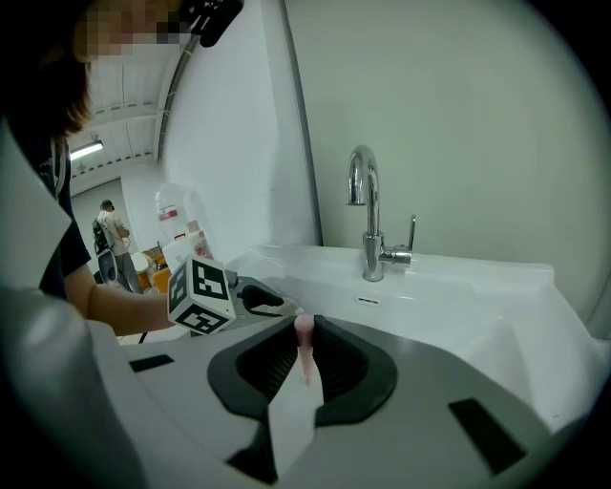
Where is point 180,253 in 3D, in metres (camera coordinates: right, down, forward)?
(-1.073, 0.079, 1.007)

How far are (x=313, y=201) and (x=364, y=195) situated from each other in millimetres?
388

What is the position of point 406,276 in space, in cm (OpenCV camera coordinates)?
(23.0, 7.4, 29.0)

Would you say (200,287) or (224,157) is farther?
(224,157)

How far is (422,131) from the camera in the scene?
252mm

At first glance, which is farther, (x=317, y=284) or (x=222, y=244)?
(x=222, y=244)

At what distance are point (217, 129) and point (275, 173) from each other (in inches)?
19.14

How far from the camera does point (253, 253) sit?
0.580 m

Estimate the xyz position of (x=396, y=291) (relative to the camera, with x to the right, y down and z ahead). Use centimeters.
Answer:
(18.7, 9.8, 26.3)

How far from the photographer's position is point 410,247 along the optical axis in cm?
24.1

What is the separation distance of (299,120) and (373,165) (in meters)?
0.413

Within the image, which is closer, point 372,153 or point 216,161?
point 372,153

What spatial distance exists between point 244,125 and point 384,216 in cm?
58.6

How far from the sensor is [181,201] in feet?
3.259

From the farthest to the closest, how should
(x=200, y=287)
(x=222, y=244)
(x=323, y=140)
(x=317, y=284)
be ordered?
(x=222, y=244) > (x=323, y=140) > (x=317, y=284) > (x=200, y=287)

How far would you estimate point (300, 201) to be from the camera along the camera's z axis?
18.53 inches

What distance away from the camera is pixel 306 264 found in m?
0.431

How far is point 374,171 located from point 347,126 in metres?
0.282

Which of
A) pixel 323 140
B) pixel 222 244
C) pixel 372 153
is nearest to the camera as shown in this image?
pixel 372 153

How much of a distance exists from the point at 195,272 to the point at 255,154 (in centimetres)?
46.2

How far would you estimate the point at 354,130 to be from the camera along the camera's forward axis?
0.350m

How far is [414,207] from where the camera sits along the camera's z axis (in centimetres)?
33.6

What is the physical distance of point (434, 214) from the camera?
0.309 m
